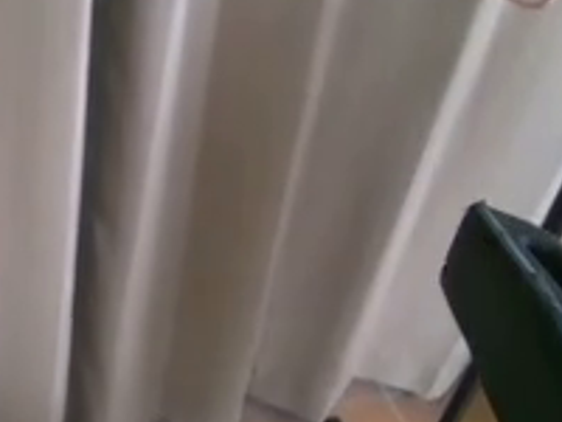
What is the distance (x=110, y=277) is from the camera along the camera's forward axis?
1052 mm

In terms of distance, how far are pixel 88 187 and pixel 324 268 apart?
0.40 metres

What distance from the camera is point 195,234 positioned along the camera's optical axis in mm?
1146

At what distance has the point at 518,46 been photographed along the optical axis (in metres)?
1.17

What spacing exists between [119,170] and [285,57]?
0.20m

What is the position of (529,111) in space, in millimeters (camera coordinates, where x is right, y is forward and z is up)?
(285, 1220, 117)

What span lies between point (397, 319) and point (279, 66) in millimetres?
601

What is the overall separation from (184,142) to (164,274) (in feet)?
0.64

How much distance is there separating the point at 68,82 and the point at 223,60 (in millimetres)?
195

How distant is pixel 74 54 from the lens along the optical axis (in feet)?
2.75

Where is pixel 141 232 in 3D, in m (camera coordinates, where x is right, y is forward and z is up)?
(-0.154, 1.016, -0.022)

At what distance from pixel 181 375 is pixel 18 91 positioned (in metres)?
0.57

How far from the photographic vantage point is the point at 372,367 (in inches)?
60.56

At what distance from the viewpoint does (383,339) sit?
4.915 ft

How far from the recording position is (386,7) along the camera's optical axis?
3.395 ft

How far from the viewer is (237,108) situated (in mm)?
1024

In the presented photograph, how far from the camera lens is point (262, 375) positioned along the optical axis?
1439 millimetres

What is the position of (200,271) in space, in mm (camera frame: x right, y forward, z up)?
(-104, 1179, -76)
